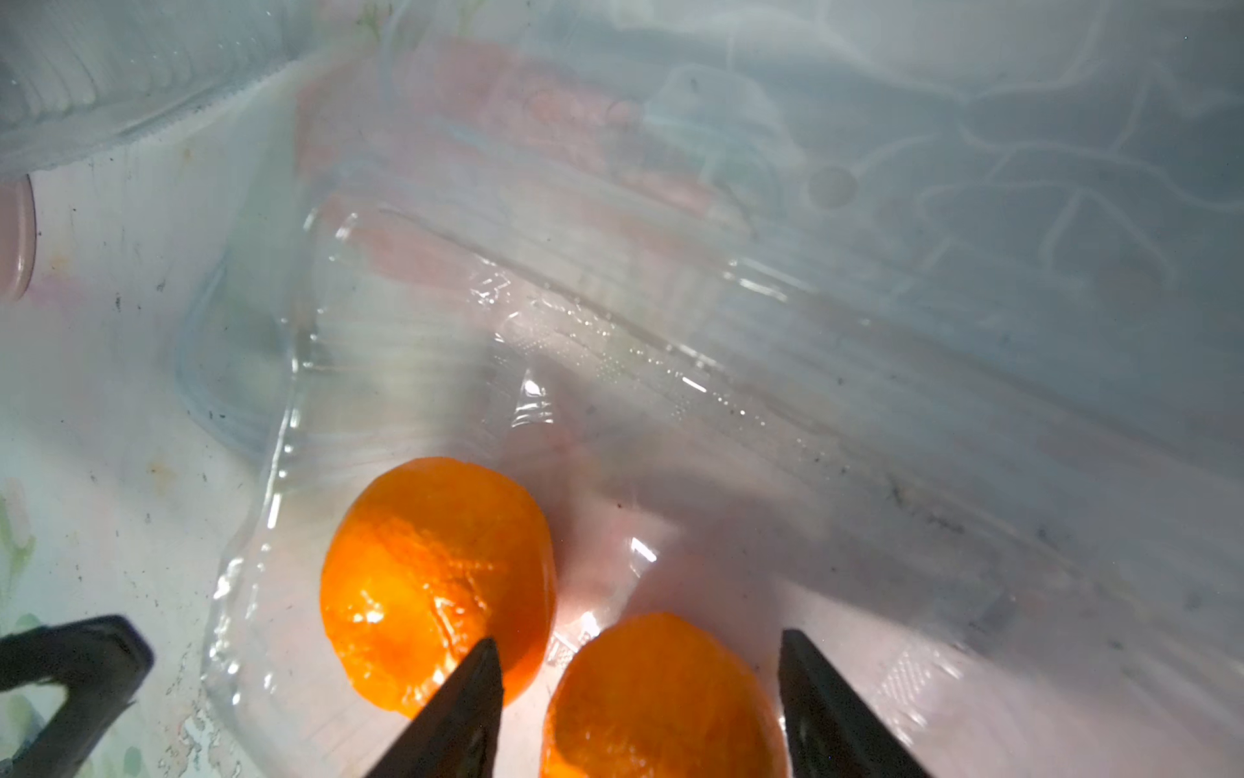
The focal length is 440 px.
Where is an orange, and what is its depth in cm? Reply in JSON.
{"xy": [438, 565], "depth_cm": 10.2}
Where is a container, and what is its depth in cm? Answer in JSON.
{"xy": [697, 266], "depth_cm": 11.6}
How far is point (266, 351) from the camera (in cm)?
18.5
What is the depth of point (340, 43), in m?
0.159
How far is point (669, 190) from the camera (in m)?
0.118
